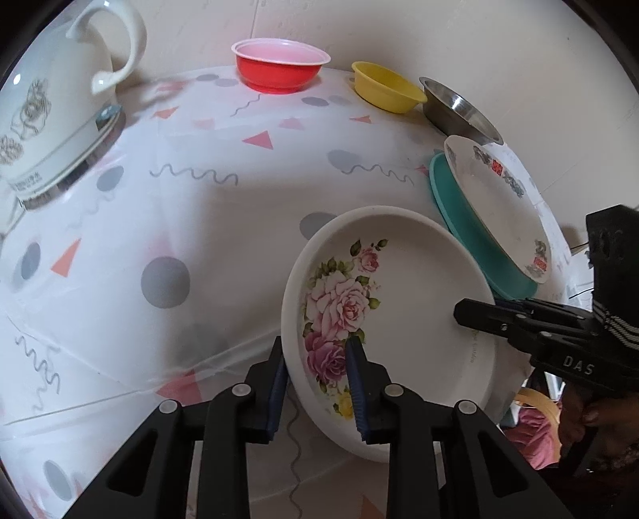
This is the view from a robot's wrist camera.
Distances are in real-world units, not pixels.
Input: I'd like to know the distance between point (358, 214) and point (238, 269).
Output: 76 mm
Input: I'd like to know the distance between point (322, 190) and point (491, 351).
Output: 172 mm
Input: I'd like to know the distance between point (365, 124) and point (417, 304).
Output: 207 mm
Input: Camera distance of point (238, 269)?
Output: 135 mm
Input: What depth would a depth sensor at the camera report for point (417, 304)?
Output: 155 mm
